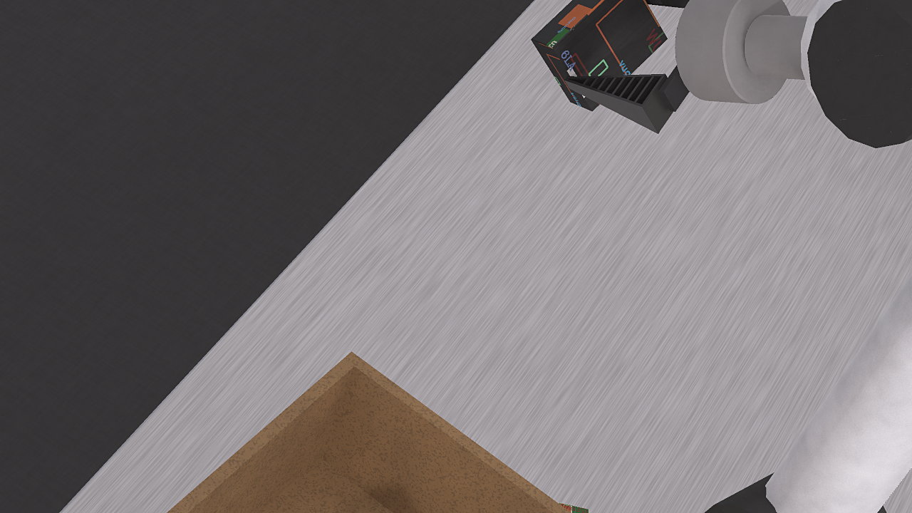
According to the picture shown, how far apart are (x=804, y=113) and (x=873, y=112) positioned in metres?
0.862

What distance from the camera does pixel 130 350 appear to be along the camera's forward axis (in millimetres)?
2845

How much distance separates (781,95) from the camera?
226.8 cm

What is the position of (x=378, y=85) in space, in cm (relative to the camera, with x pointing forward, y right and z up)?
(336.5, -12.3, 27.1)

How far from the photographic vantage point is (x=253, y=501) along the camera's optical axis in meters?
1.649

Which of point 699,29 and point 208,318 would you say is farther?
point 208,318

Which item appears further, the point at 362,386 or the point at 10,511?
the point at 10,511

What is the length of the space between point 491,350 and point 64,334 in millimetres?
1096

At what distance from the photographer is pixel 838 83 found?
1418 mm

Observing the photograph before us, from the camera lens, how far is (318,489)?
1.718 meters

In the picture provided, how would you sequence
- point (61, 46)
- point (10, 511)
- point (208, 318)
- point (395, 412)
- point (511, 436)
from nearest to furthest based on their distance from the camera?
point (395, 412)
point (511, 436)
point (10, 511)
point (208, 318)
point (61, 46)

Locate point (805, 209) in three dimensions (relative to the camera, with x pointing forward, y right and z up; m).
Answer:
(2.147, 0.354, 0.048)

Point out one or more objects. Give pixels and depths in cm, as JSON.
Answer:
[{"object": "box", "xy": [598, 41], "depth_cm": 161.6}]

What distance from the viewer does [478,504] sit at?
5.440 feet

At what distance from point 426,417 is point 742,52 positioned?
378 mm

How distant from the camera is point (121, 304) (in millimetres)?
2897

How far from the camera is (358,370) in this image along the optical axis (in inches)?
65.40

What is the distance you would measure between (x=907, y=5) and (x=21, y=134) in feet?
6.333
